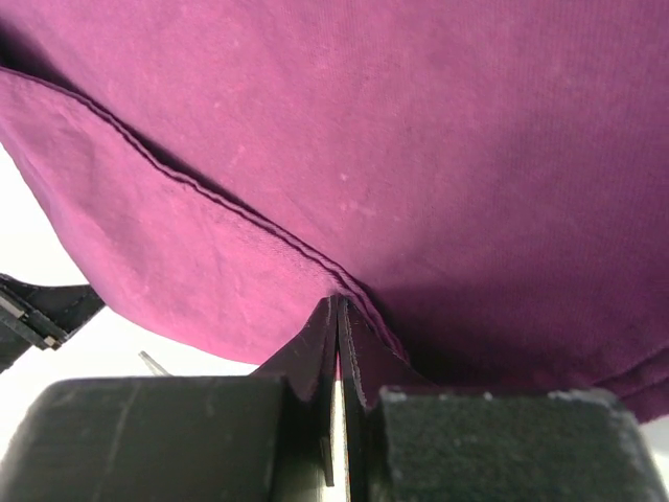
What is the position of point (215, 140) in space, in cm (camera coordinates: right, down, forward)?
(-4.7, -4.3, 15.1)

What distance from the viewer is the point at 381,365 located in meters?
0.085

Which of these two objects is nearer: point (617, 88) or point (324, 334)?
point (617, 88)

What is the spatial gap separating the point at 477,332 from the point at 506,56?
7.2cm

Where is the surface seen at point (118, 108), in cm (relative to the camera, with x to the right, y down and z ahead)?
(-10.2, -6.8, 18.6)

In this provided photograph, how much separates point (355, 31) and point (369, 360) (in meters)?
0.074

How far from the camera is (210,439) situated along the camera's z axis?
31 millimetres

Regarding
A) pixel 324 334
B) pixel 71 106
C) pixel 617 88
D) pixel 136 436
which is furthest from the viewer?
pixel 71 106

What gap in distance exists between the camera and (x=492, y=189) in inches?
3.67

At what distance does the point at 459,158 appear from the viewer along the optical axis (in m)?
0.094

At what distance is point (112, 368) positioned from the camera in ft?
2.740

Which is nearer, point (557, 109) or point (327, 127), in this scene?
point (557, 109)

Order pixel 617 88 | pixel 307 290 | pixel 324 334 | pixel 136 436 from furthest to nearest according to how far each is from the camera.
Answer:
pixel 307 290 > pixel 324 334 > pixel 617 88 > pixel 136 436

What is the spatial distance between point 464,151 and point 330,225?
0.054 m

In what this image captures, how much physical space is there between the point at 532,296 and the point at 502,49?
2.27 inches

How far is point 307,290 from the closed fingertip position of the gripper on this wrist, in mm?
16

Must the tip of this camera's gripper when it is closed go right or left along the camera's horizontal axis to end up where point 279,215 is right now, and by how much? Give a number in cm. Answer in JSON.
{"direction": "left", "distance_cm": 2.2}

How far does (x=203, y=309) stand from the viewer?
0.753ft

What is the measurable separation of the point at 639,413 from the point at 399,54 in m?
0.099

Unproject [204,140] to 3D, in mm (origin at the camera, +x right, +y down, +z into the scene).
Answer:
(-53, -44, 156)

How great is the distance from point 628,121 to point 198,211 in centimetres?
15.6

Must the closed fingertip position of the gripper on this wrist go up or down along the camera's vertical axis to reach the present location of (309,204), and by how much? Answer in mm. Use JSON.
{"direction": "up", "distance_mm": 35}

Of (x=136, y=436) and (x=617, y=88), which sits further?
(x=617, y=88)

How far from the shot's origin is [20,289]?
1.486 feet

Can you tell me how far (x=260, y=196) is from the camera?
0.496 feet

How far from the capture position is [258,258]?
168 millimetres

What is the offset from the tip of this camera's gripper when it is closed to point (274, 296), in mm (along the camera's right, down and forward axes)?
(-28, -1, 27)
